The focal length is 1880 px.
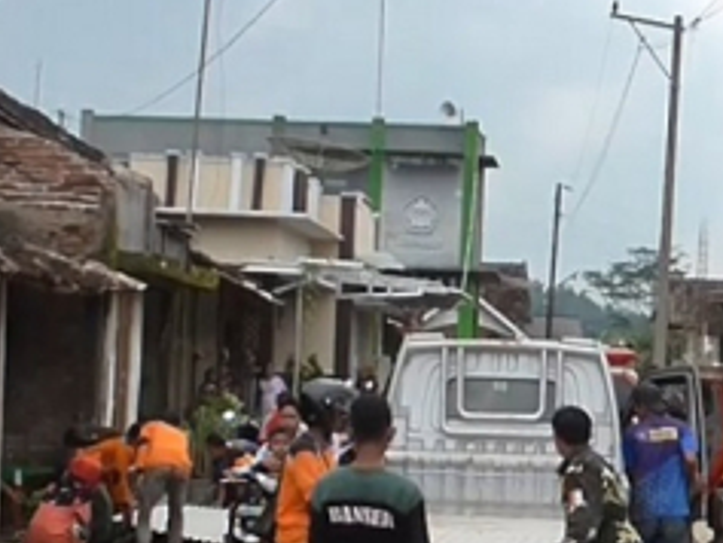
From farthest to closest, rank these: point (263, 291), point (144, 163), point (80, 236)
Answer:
point (144, 163) → point (263, 291) → point (80, 236)

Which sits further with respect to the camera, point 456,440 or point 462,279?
point 462,279

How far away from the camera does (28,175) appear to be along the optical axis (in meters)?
17.9

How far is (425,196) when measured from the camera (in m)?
52.4

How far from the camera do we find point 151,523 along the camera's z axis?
49.8ft

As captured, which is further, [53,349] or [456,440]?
[53,349]

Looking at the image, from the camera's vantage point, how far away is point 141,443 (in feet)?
49.2

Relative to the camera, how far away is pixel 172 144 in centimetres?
4980

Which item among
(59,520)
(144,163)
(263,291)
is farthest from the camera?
(144,163)

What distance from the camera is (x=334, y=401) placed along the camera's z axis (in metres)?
14.7

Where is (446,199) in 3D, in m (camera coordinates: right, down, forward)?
(2.37, -1.99, 52.28)

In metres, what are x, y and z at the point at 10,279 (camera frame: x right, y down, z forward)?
(-2.12, 0.05, 11.87)

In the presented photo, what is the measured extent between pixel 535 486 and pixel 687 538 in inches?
53.6

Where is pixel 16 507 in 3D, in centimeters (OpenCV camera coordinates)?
(-289, 201, 1642)

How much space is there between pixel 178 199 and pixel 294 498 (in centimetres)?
2176

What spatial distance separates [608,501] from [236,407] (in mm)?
13359

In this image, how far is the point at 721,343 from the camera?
144 ft

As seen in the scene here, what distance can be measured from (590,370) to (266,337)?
18171 millimetres

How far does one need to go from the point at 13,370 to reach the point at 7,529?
2.67 m

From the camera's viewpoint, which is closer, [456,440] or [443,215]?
[456,440]

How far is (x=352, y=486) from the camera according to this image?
8160 mm

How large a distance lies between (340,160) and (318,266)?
22277 millimetres

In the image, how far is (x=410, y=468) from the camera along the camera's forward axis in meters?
12.2
